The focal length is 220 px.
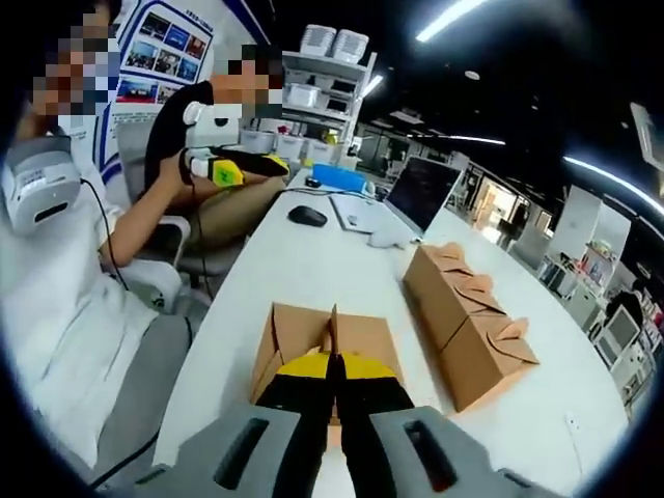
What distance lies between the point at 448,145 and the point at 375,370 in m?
6.30

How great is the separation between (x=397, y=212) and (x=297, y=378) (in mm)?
768

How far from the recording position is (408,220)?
0.71m

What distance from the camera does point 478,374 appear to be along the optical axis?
17.1 centimetres

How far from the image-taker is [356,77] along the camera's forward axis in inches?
70.42

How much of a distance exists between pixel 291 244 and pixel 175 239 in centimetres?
44.7

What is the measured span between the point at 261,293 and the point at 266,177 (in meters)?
0.54

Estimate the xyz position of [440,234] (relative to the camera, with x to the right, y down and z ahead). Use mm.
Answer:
(411, -52, 789)

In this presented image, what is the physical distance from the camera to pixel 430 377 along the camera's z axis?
0.22 metres

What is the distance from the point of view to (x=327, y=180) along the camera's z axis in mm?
1048

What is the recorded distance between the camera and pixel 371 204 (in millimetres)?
845

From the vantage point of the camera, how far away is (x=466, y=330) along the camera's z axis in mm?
217

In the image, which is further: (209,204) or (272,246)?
(209,204)

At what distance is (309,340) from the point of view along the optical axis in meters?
0.13

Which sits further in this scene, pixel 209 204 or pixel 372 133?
pixel 372 133

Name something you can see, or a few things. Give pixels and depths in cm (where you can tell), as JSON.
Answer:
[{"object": "seated person", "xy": [73, 301]}, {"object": "single brown paper box", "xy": [296, 332], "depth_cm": 13.6}, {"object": "white table", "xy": [311, 265], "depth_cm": 38.9}, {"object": "laptop", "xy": [410, 197], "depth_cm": 73.7}]

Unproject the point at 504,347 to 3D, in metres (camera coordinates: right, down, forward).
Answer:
(0.190, 0.112, 0.171)

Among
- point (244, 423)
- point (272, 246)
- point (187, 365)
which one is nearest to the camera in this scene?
point (244, 423)
